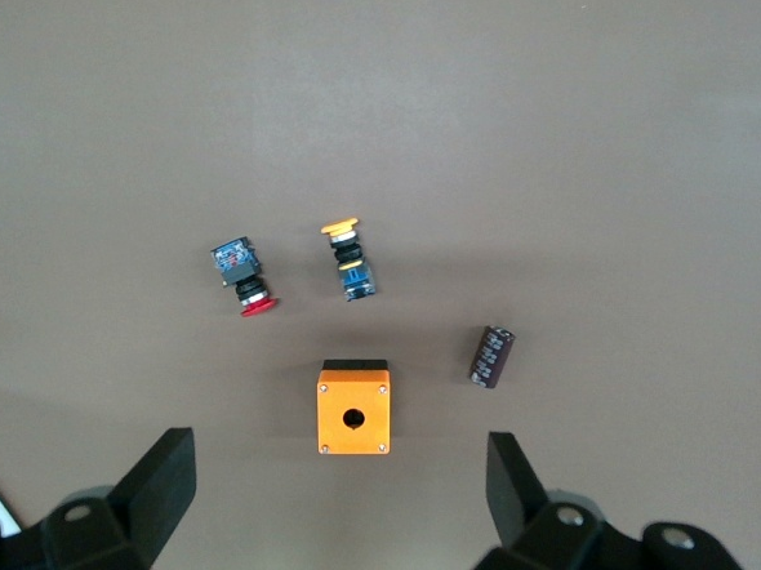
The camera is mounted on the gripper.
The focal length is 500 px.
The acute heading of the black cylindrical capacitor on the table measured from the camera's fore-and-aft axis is 28 deg.
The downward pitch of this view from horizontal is 77 deg.
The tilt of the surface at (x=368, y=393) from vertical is 84 deg.
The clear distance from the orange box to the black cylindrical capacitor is 3.5 inches.
